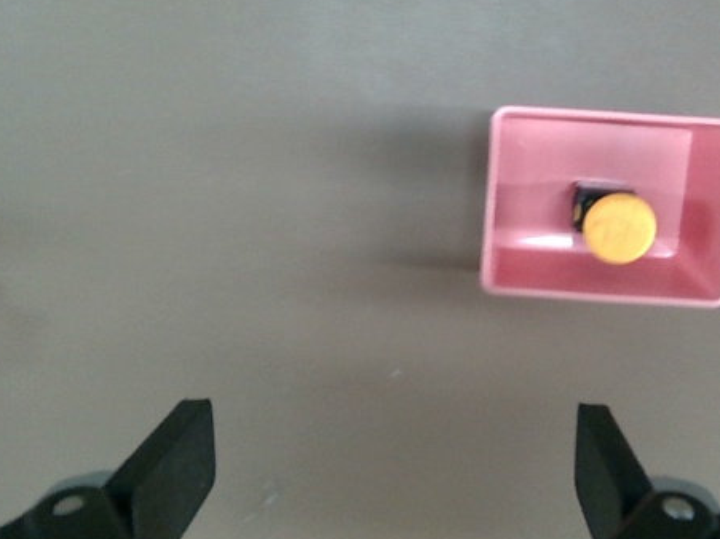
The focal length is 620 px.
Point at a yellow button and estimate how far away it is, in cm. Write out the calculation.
Location: (618, 227)
Edge pixels: (593, 255), (645, 203)
Span in the image = sqrt((645 - 593)^2 + (255 - 203)^2) = 74 px
Physical span: about 4.0 cm
Distance = focal length * physical span / span in the image = 620 * 4.0 / 74 = 33.5 cm
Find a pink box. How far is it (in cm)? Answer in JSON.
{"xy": [604, 283], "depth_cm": 38.2}
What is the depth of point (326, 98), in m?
0.42
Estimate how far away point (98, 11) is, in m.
0.41
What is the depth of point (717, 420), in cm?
44.8
